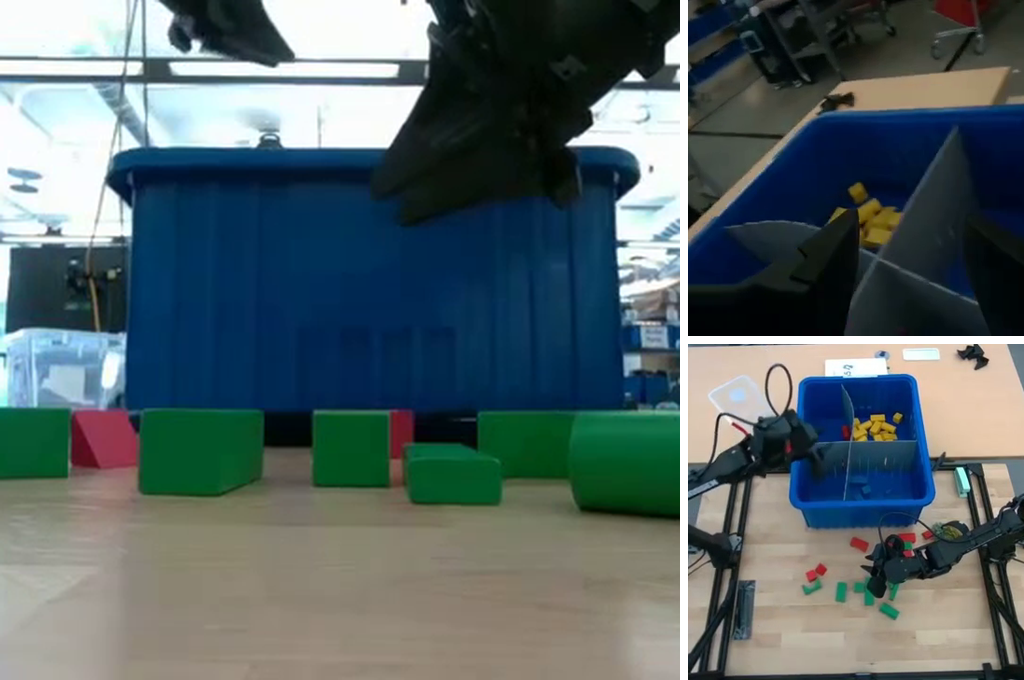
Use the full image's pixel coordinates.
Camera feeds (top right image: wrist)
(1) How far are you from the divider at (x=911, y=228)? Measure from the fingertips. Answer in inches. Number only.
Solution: 9.6
